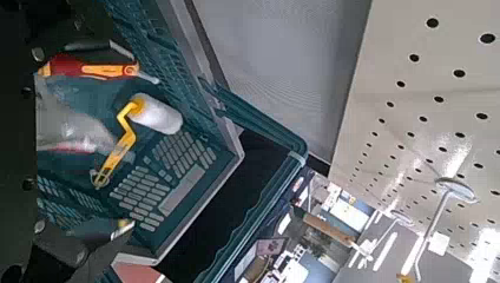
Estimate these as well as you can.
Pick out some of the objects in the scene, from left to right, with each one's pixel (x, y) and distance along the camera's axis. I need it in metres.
1. red orange screwdriver: [61, 64], 0.264 m
2. white paint roller: [152, 113], 0.362 m
3. teal plastic crate: [171, 178], 0.398 m
4. white metal pegboard: [423, 104], 0.206 m
5. metal pegboard hook: [455, 189], 0.264 m

